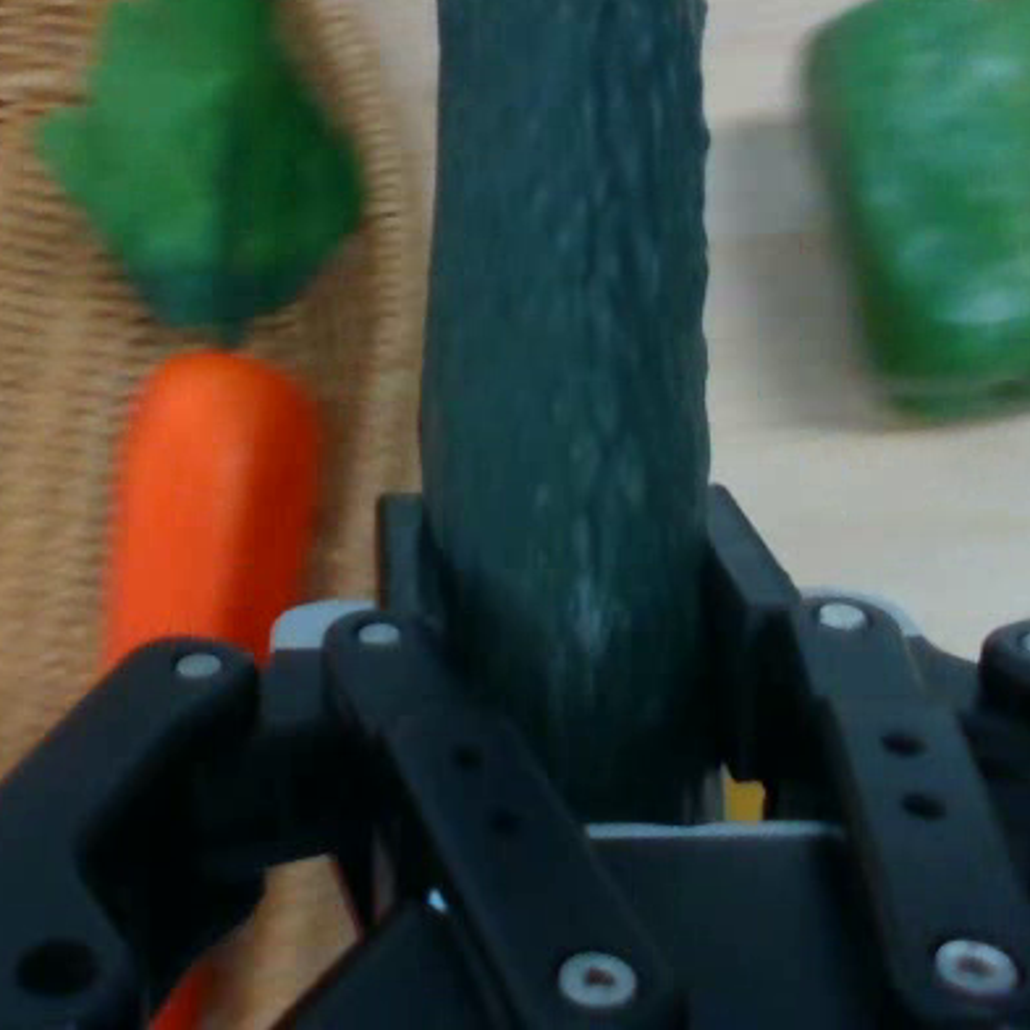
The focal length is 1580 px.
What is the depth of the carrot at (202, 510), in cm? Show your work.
Physical size ≈ 4.3 cm
Edges: (116, 504), (315, 519)
Apparent size = sqrt((315 - 116)^2 + (519 - 504)^2) = 200 px
Distance = focal length * physical size / apparent size = 1580 * 4.3 / 200 = 34.0 cm
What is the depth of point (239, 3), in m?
0.35
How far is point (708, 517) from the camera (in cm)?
17.4
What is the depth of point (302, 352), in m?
0.37
